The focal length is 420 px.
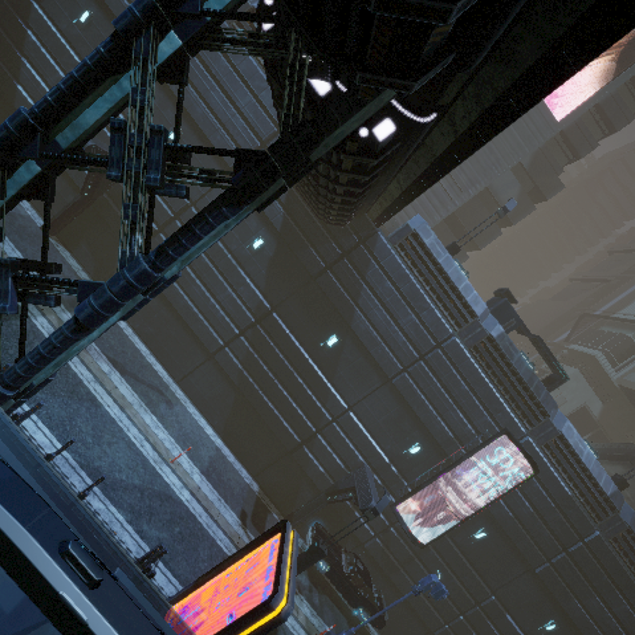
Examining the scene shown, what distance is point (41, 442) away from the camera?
11.0 metres

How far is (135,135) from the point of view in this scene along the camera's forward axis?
19.4 ft

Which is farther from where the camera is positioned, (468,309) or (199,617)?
(468,309)

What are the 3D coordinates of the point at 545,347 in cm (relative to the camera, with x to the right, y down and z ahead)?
(1198, 168, 2295)

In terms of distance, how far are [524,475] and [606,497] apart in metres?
4.44

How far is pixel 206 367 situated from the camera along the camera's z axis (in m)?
20.1

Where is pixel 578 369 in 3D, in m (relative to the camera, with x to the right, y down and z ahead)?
(23.84, 4.86, 39.88)

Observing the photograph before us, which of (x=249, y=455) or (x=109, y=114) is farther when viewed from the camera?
(x=249, y=455)

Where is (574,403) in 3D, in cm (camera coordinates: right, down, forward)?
(2370, 810, 4012)

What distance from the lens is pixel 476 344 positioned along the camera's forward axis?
2026cm

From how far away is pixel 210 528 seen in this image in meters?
14.9

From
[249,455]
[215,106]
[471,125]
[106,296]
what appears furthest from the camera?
[249,455]

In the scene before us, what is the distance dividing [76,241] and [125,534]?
13.9 metres

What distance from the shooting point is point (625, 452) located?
27.5 metres

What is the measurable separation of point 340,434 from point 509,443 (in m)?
8.12

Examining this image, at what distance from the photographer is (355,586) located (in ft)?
61.1

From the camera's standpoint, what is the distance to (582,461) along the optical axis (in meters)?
20.9

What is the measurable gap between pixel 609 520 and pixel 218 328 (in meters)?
21.3

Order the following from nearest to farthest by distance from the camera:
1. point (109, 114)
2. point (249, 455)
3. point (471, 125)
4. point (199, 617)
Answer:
point (109, 114) → point (471, 125) → point (199, 617) → point (249, 455)

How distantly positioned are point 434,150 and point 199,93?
1375cm

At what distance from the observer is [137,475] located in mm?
13396

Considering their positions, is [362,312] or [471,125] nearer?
[471,125]

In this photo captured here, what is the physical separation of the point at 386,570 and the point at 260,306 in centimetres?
1458
